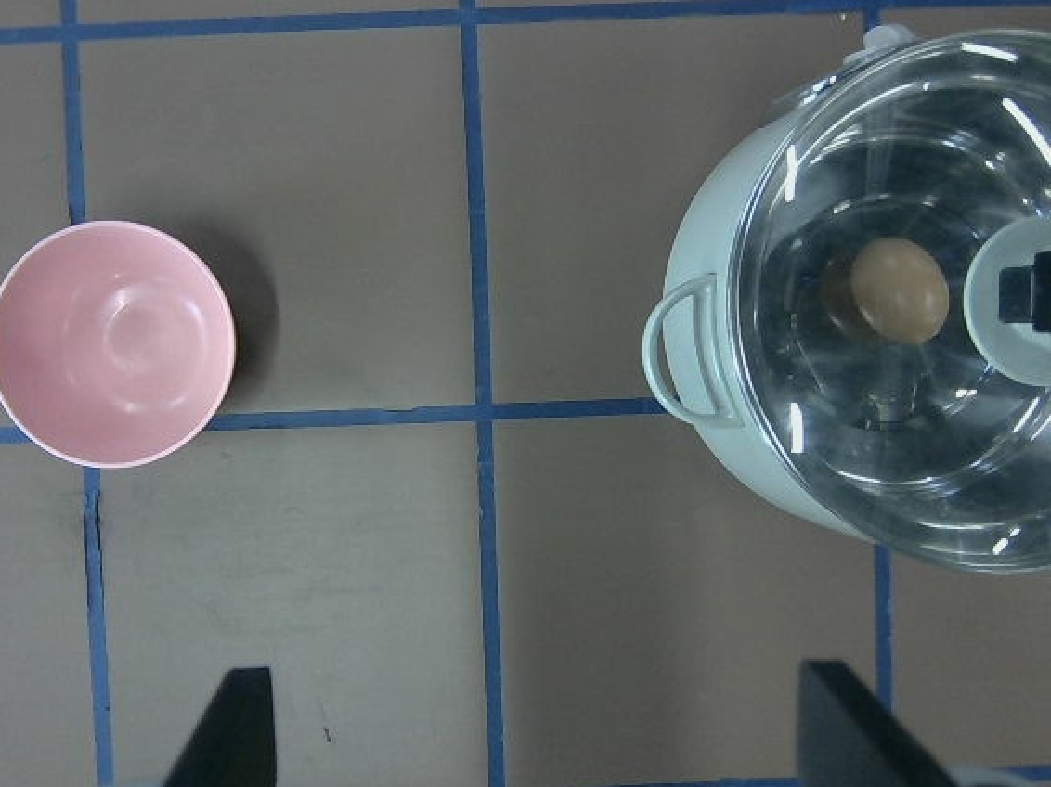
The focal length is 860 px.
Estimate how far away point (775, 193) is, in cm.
39.4
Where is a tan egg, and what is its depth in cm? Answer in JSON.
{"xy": [895, 279], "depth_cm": 44.2}
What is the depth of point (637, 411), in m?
0.523
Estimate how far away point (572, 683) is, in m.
0.526
